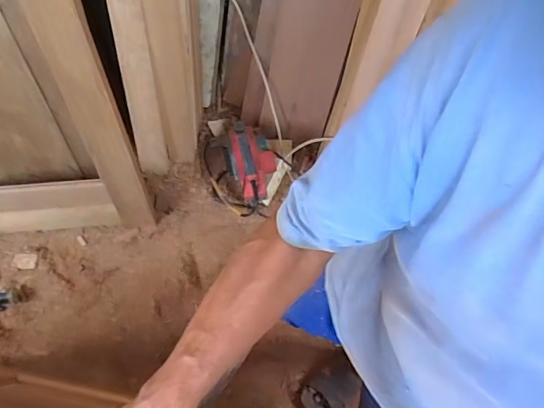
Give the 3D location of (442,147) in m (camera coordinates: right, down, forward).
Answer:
(0.093, -0.031, 0.251)

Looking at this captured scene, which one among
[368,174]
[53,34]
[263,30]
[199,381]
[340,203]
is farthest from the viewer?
[263,30]

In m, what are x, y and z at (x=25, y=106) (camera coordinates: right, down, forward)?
(-0.706, -0.278, 1.225)

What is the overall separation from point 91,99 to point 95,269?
582 millimetres

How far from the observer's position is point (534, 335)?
25.8cm

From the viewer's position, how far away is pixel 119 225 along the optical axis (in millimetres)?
1391

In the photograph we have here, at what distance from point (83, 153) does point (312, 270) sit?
105.7 centimetres

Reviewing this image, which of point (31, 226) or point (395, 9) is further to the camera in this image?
point (31, 226)

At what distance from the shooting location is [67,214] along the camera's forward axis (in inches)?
53.61

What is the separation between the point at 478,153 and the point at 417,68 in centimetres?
6.3

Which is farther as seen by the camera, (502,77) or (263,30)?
(263,30)

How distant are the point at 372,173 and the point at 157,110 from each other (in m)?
1.19

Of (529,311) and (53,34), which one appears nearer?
(529,311)

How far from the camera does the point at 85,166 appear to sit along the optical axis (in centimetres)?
137.7

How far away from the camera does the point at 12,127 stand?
4.152ft

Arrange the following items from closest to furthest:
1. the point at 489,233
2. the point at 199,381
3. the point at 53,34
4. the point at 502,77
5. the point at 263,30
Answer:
the point at 502,77 → the point at 489,233 → the point at 199,381 → the point at 53,34 → the point at 263,30

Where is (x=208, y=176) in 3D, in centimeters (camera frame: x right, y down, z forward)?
(-21.7, -9.2, 147.3)

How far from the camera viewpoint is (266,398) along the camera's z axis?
1248 mm

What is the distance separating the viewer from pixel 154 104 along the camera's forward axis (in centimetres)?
137.2

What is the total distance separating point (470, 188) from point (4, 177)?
4.887 ft

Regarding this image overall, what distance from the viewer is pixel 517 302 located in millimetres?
258

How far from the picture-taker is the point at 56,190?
1295mm

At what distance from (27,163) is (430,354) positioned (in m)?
1.35
